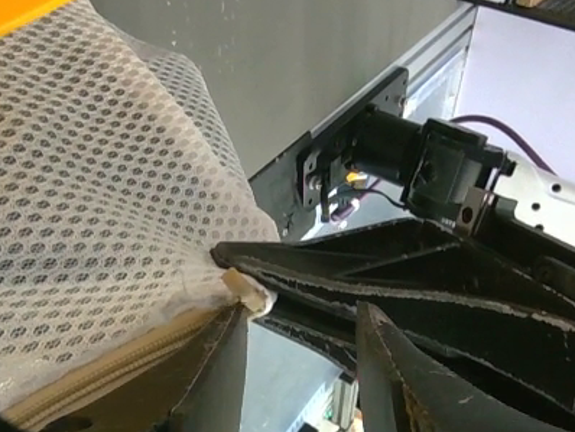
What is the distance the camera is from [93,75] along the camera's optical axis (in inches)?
7.46

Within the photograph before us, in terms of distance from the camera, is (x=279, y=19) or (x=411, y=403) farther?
(x=279, y=19)

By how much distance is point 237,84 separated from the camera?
1.267 ft

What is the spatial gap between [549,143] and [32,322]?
2.638ft

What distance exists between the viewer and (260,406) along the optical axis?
65.3cm

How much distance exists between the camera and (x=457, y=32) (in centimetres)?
72.7

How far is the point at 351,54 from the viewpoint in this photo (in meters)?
0.51

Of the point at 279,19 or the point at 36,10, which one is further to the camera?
the point at 279,19

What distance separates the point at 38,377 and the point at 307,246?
96mm

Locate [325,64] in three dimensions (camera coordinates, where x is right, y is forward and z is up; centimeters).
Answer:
(3.2, 47.7, 12.6)

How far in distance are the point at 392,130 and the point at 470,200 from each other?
1.106ft

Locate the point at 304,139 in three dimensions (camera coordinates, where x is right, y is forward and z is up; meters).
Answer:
(0.015, 0.493, 0.066)

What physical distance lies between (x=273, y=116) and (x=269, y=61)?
48 mm

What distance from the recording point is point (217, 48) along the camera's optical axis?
354 millimetres

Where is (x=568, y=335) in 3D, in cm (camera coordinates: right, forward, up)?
(7.0, 13.7, -3.0)

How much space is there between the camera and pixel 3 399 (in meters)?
0.12

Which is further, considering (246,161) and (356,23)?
(356,23)

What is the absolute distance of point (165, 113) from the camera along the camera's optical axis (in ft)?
0.64

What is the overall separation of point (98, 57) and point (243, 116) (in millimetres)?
216

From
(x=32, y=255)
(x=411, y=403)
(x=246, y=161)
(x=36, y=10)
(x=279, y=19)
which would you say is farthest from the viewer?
(x=246, y=161)

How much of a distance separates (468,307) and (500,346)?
1.3 centimetres

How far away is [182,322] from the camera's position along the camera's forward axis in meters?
0.15

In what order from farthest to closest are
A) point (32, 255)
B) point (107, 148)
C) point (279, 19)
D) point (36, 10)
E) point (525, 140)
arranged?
point (525, 140), point (279, 19), point (107, 148), point (32, 255), point (36, 10)
